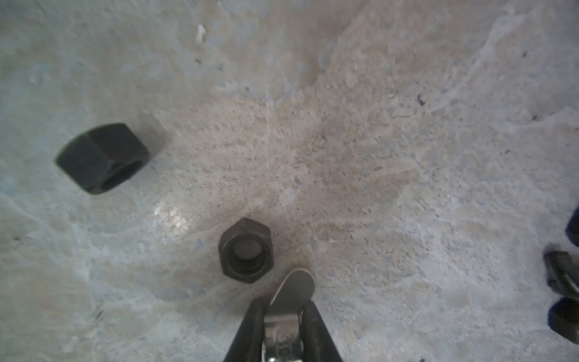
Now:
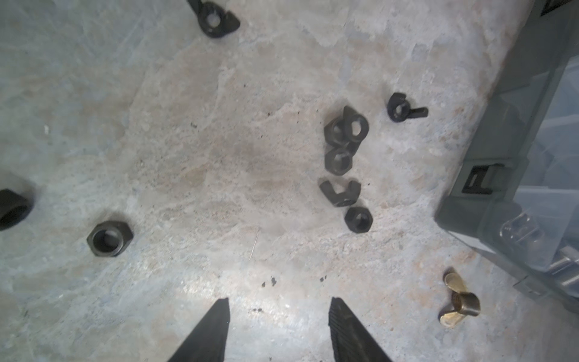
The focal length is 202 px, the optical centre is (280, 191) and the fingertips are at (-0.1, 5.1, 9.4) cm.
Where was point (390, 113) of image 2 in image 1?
out of view
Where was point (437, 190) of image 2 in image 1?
out of view
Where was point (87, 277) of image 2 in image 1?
[192, 290]
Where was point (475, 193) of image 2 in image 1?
out of view
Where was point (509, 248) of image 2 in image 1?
out of view
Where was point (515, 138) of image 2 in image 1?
out of view
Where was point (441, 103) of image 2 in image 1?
out of view
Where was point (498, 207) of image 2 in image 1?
out of view
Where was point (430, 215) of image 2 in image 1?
out of view
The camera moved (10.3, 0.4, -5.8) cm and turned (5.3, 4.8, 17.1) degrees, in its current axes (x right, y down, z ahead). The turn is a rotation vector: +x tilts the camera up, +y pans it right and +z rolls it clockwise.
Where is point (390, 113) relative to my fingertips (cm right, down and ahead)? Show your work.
In image 1: out of view, so can't triangulate
Estimated depth ≈ 18.5 cm
Right of the camera ≈ 10.1 cm
Down from the camera ≈ -6.6 cm
Offset = (right, down, depth) - fingertips = (10.1, -6.6, 18.5) - (-0.1, 5.1, 9.4) = (10.2, -11.7, 9.1) cm
Between the fingers? no
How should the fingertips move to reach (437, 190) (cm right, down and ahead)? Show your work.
In image 1: out of view, so can't triangulate
Estimated depth ≈ 21.0 cm
Right of the camera = (x - centre x) * depth / focal length = (437 - 280) * 21.0 / 202 = 16.3 cm
Down from the camera = (y - centre y) * depth / focal length = (190 - 191) * 21.0 / 202 = -0.1 cm
Offset = (right, down, depth) - fingertips = (16.3, -0.1, 21.0) - (-0.1, 5.1, 9.4) = (16.4, -5.2, 11.6) cm
Between the fingers? no
